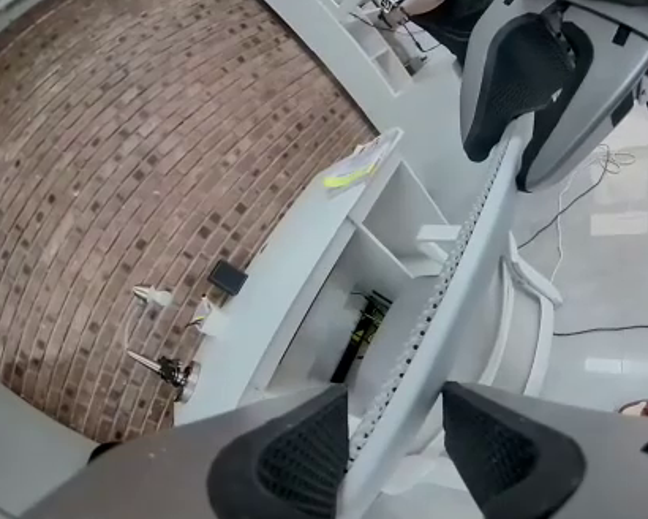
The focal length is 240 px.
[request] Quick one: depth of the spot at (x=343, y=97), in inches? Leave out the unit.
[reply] 51.8
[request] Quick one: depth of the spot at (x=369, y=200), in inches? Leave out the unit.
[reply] 26.8
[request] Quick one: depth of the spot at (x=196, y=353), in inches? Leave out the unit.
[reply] 36.4
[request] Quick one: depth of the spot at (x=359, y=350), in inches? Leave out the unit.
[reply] 49.4
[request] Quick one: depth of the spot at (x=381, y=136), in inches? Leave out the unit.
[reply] 28.7
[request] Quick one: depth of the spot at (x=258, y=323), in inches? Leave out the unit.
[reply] 24.0
